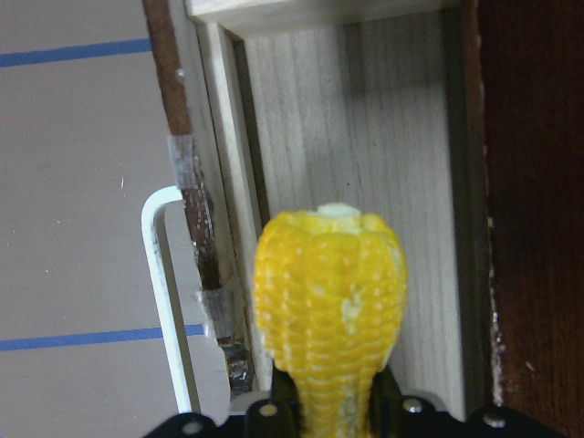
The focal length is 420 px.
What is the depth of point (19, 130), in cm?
34.4
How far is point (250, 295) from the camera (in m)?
0.187
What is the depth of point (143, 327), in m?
0.373
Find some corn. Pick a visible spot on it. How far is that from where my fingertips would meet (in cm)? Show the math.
Where the fingertips would meet: pixel (327, 372), depth ≈ 16.0 cm
Corn: pixel (331, 276), depth ≈ 11.6 cm
Ahead = object depth − fingertip depth = 11.6 − 16.0 = -4.4 cm
Right of the fingertips ≈ -0.2 cm
Down from the fingertips ≈ -4.2 cm
Total distance = √(ahead² + right² + down²) = √((-4.4)² + (-0.2)² + (-4.2)²) = 6.1 cm
